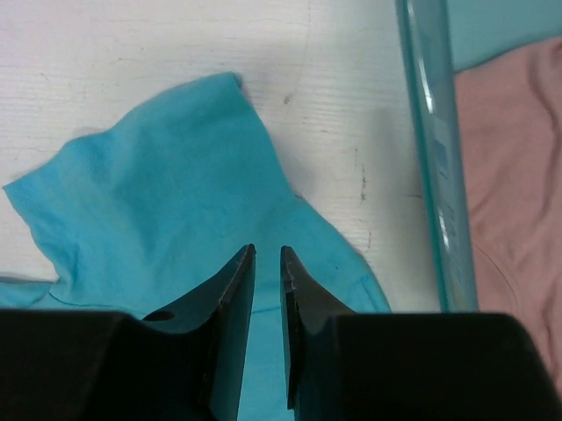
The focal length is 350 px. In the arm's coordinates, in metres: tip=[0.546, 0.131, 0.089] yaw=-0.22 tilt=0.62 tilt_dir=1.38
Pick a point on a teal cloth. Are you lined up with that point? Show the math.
Teal cloth: at (145, 203)
Going straight down, the gripper lands at: (273, 212)
Offset right in the image: about -0.079 m
Offset up in the image: about 0.006 m
Image right, in the arm's axes = (cos(yaw), sin(yaw)) = (cos(-0.22), sin(-0.22)) = (0.976, -0.218)
Image up, in the arm's axes = (-sin(yaw), cos(yaw)) = (0.218, 0.976)
Move = offset right * image right + offset up * image up = -0.079 * (0.976, -0.218) + 0.006 * (0.218, 0.976) = (-0.076, 0.023) m
Target = tip + move = (0.546, 0.131) + (-0.076, 0.023) = (0.470, 0.154) m
Distance to move = sqrt((-0.076)^2 + 0.023^2) = 0.079 m
Lined up (within 0.02 m)? 0.079 >= 0.02, so no
